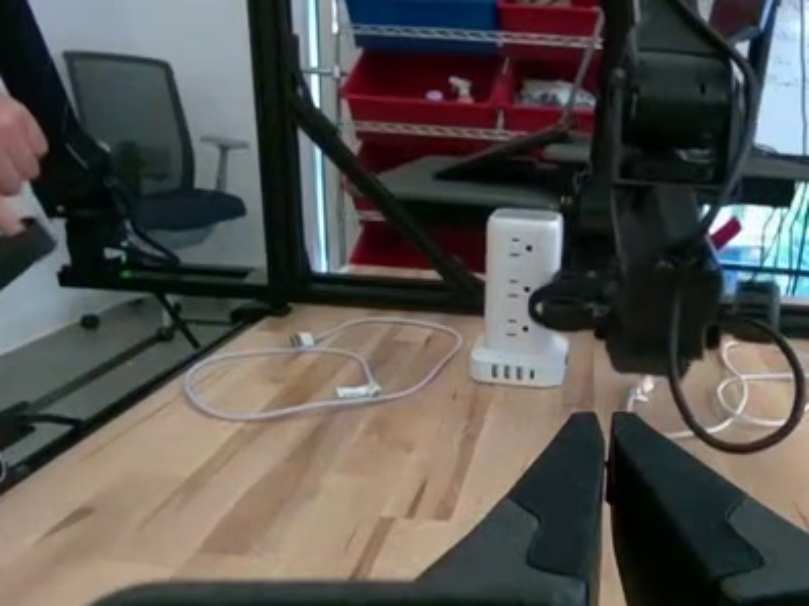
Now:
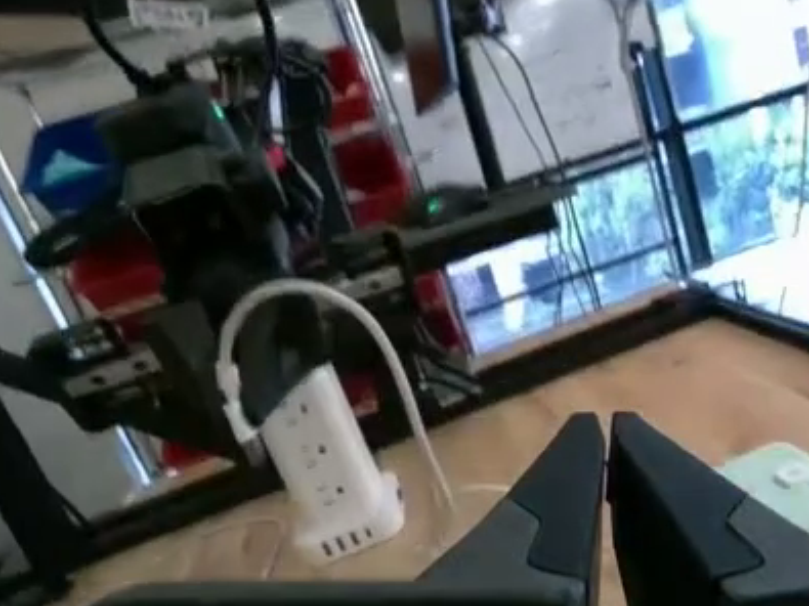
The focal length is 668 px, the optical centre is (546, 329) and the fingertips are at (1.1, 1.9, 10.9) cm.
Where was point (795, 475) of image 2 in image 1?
out of view
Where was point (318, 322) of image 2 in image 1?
[572, 179]
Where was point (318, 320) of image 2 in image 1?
[573, 178]
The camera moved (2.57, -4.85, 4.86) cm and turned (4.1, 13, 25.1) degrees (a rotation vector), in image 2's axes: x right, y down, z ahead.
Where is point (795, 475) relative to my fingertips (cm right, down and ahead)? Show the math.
In image 1: out of view, so can't triangulate
Depth by eye ~ 29.5 cm
Right of the camera = (x - centre x) * depth / focal length = (795 - 546) * 29.5 / 668 = 11.0 cm
Down from the camera = (y - centre y) * depth / focal length = (475 - 329) * 29.5 / 668 = 6.4 cm
Offset = (right, down, depth) - fingertips = (11.0, 6.4, 29.5) - (1.1, 1.9, 10.9) = (9.9, 4.5, 18.6) cm
Between the fingers? no
